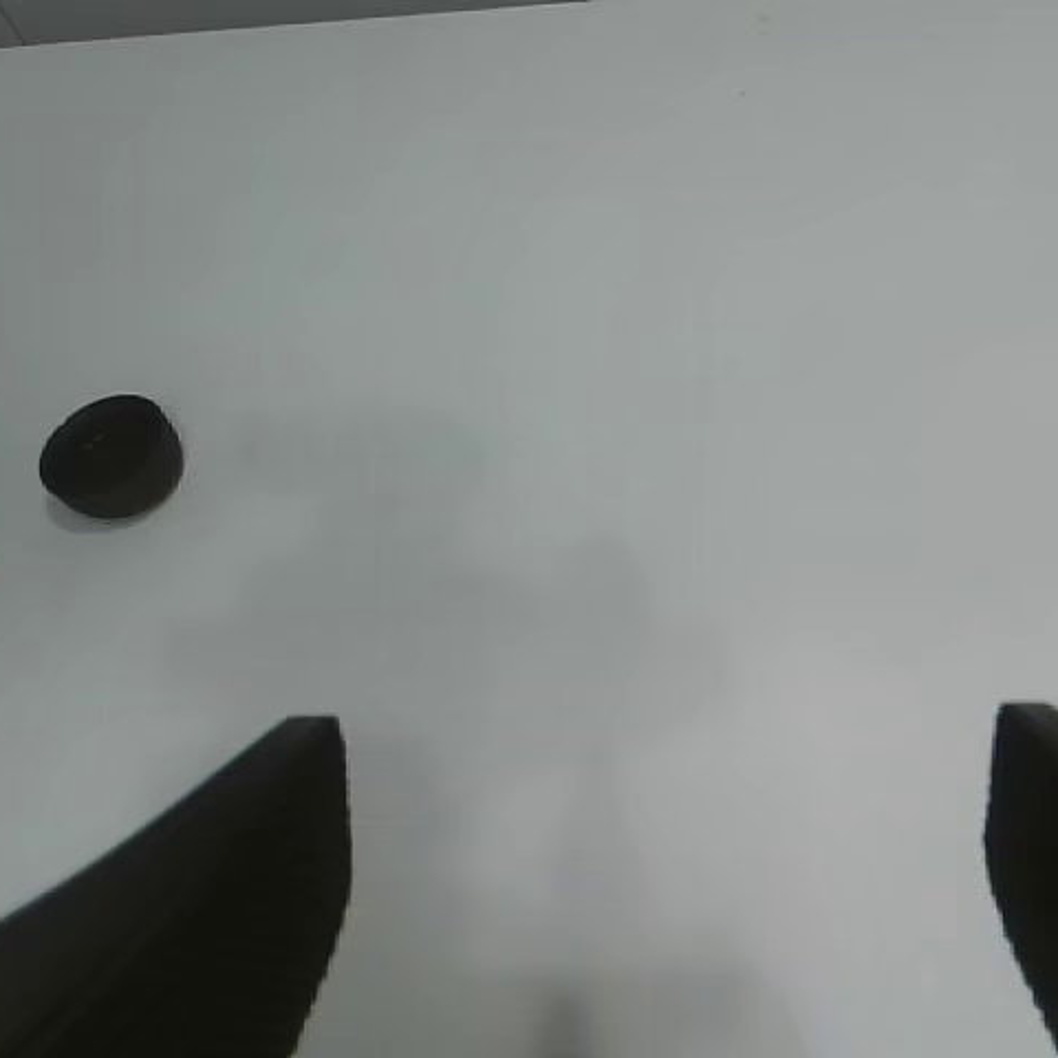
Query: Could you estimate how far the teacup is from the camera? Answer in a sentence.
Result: Looking through the camera, the teacup is about 16.6 inches away.
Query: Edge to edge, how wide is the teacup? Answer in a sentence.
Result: Edge to edge, the teacup spans 1.9 inches.
